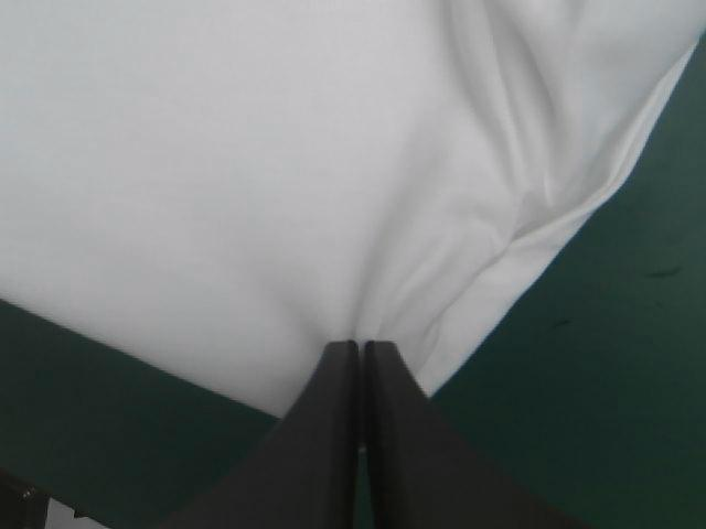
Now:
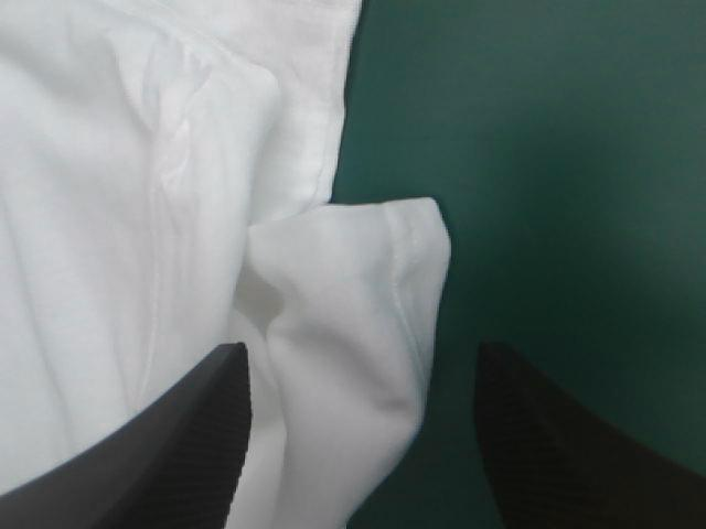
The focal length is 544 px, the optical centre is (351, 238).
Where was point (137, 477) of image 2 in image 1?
on the gripper
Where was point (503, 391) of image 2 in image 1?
on the gripper
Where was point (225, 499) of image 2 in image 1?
on the gripper
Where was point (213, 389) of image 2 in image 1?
on the gripper
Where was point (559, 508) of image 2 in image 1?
on the gripper
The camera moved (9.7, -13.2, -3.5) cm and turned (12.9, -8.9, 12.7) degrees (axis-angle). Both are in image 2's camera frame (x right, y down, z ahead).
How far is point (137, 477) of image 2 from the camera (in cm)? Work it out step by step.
Same point in image 1: it moves with the camera, so can't triangulate
Estimated depth ~ 7.0 cm
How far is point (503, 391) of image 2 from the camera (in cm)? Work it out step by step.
Same point in image 1: it moves with the camera, so can't triangulate
Estimated depth ~ 10.1 cm
